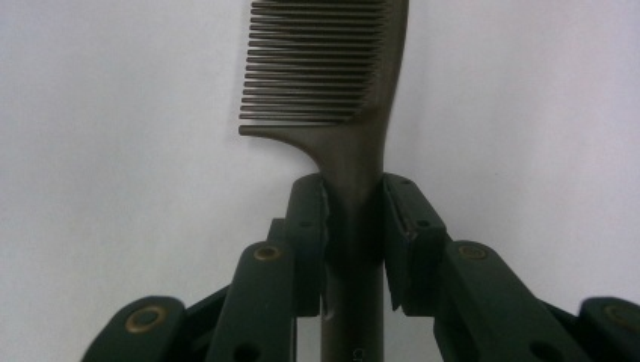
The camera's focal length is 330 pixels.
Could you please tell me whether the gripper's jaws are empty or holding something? Holding something
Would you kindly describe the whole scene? A dark comb is held by its handle between the two jaws of a black gripper. Its teeth point to the left, and the background is a plain, pale surface.
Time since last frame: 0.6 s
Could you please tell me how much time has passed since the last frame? 0.6 s
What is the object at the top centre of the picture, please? A dark comb
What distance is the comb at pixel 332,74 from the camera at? About 8.5 cm
